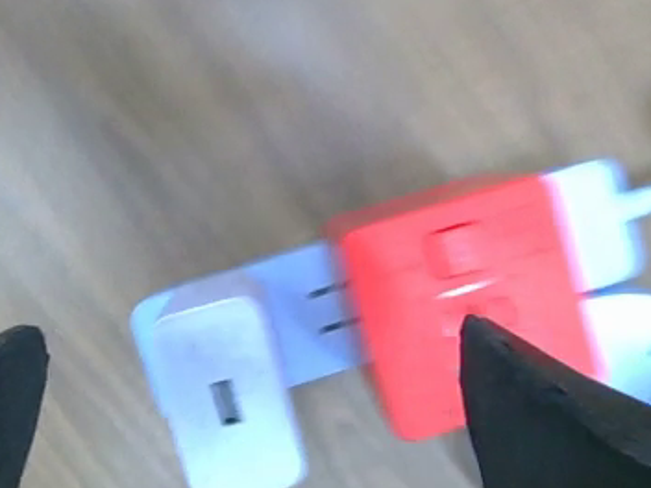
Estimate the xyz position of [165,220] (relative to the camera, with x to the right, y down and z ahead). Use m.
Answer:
(-0.059, -0.008, 0.266)

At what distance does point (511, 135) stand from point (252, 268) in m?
0.11

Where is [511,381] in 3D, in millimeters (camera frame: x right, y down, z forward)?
(30, 22, 119)

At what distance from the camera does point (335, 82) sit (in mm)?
269

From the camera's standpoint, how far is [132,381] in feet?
0.88

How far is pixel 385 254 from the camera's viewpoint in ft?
0.62

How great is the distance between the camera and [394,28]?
0.27m

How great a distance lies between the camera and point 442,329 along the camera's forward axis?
192mm

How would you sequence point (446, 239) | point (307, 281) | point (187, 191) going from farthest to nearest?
1. point (187, 191)
2. point (307, 281)
3. point (446, 239)

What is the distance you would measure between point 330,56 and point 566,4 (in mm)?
91

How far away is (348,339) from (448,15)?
0.408 feet

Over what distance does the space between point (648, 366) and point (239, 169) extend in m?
0.16

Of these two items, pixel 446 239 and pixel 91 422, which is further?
pixel 91 422

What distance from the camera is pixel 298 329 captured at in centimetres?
24.7

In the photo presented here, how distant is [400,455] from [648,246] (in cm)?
12.5

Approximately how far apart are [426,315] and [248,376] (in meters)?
0.05

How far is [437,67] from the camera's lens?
10.78 inches

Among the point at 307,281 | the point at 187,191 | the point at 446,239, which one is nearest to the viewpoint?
the point at 446,239

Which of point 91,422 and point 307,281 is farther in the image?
point 91,422

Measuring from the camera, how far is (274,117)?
26.8cm

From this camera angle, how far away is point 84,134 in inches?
10.21

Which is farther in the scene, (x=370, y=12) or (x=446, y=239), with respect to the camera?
(x=370, y=12)

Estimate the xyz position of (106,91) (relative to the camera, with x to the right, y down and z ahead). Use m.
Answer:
(-0.079, -0.055, 0.259)
